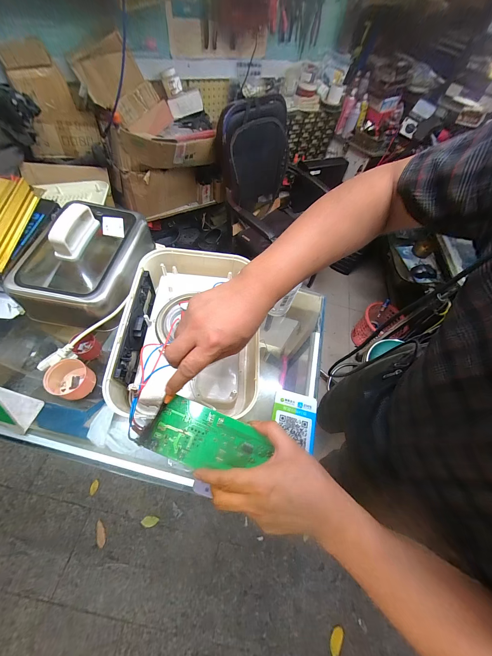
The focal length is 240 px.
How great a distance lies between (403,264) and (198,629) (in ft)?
6.093

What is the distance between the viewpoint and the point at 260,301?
0.293 m

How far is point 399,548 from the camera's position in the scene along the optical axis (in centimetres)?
24.6

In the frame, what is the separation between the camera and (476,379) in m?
0.254

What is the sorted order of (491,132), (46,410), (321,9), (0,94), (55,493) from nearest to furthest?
(491,132) < (46,410) < (0,94) < (55,493) < (321,9)

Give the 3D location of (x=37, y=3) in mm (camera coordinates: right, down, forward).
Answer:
(-652, -1013, 744)

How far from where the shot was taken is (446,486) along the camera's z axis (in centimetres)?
28.5

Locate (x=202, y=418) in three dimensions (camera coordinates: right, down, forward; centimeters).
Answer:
(-5.8, 12.2, 32.1)

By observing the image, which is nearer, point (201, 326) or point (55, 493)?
point (201, 326)

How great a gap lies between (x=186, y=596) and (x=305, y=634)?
1.775 ft

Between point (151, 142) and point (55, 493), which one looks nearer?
point (151, 142)

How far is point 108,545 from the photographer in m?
1.072

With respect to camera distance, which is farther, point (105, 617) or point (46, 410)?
point (105, 617)

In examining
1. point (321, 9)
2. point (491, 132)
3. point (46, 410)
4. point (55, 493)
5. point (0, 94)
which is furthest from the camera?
point (321, 9)

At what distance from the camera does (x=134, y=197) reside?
1.119 meters

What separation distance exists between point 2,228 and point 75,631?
58.82 inches

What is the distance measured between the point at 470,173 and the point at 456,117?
5.486 feet

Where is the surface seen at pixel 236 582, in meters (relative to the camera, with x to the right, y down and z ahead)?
(-0.045, 1.152, 1.081)

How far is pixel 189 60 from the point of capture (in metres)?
1.112

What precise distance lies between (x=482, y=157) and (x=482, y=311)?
0.490 ft

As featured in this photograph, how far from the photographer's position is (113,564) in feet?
3.423

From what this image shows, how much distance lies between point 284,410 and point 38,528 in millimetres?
1398

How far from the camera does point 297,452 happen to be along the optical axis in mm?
294
